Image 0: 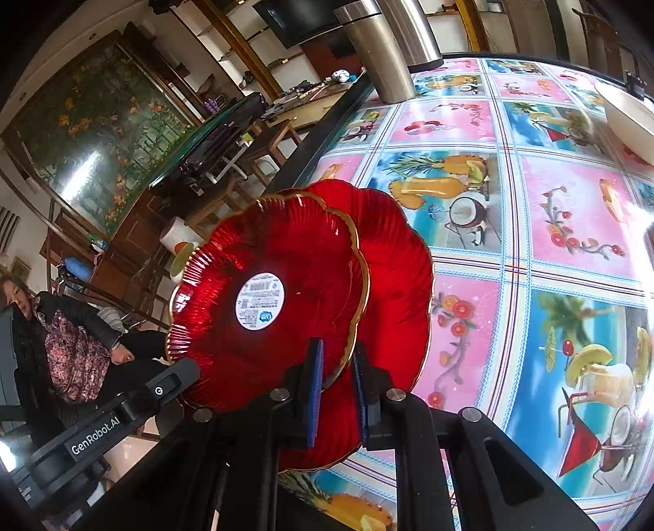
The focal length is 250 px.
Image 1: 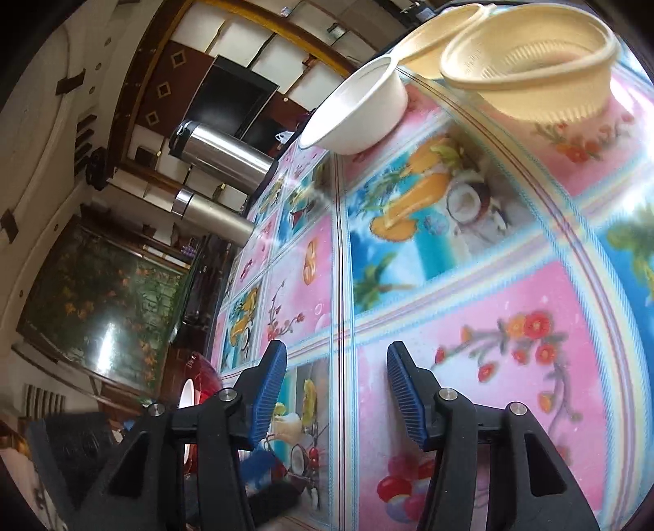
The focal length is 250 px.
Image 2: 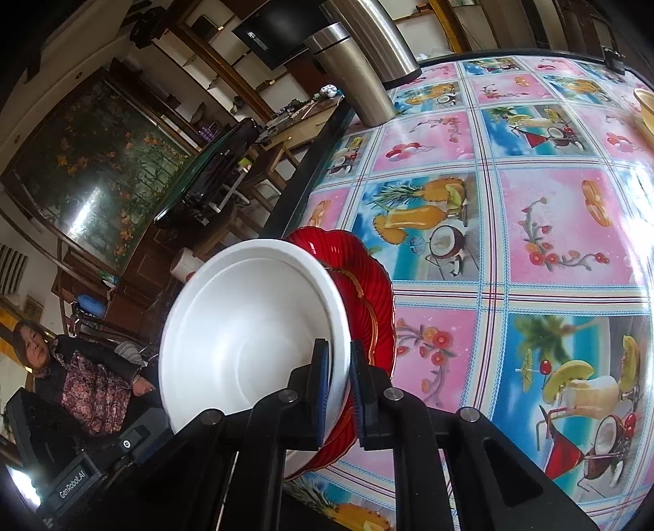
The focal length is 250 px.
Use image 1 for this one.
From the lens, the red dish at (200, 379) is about 10.5 inches away.
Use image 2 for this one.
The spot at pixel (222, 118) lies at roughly 99.9 inches from the camera.
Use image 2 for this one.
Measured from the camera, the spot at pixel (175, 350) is 6.1 inches away.
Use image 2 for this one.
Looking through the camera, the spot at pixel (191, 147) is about 99.2 inches away.
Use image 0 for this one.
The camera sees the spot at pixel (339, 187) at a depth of 6.7 inches.
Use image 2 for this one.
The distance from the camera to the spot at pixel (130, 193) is 78.4 inches.
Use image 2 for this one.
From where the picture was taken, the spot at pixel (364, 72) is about 10.7 inches away.
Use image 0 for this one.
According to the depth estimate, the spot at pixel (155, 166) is 82.7 inches from the camera.
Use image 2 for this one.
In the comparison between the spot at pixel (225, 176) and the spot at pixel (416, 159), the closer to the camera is the spot at pixel (416, 159).
